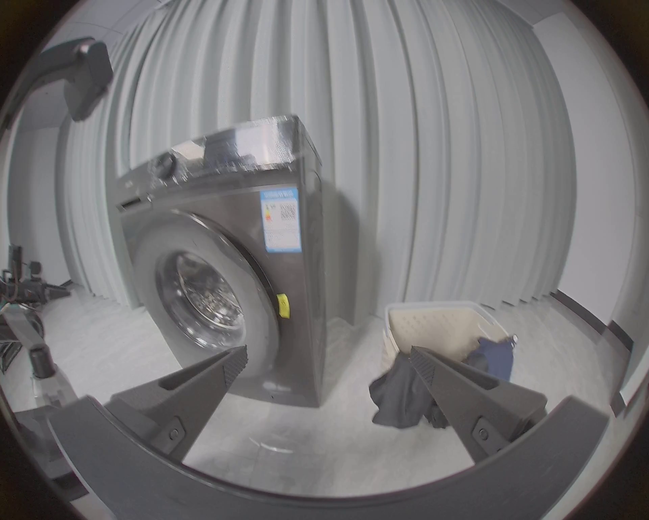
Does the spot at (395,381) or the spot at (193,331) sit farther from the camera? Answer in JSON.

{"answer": "spot at (193,331)"}

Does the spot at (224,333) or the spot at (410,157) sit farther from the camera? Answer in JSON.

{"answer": "spot at (410,157)"}

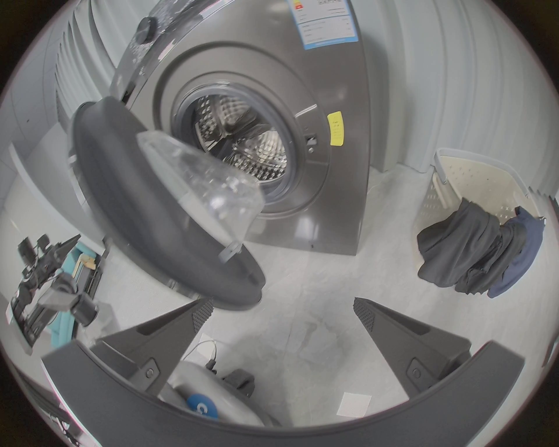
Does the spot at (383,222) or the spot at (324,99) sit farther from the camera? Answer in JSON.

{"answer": "spot at (383,222)"}

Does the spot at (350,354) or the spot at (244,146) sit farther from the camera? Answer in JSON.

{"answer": "spot at (244,146)"}

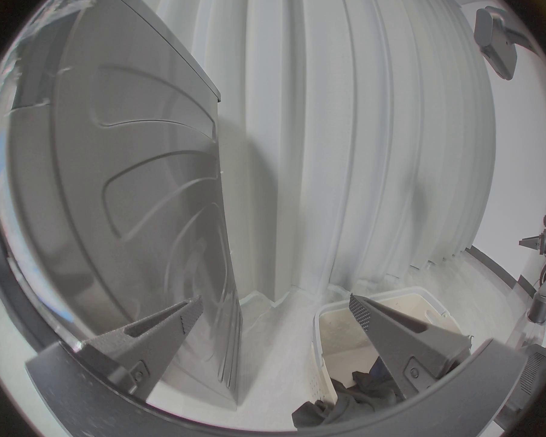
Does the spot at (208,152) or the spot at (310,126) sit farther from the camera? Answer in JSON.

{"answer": "spot at (310,126)"}

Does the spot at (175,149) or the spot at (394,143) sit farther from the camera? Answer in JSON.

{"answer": "spot at (394,143)"}

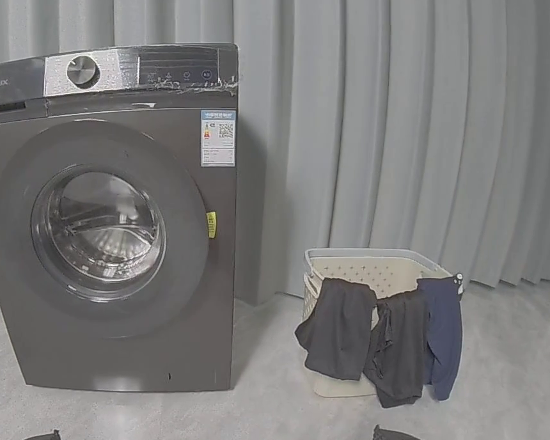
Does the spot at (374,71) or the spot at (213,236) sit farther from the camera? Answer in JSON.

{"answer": "spot at (374,71)"}

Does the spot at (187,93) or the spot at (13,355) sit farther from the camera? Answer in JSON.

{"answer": "spot at (13,355)"}

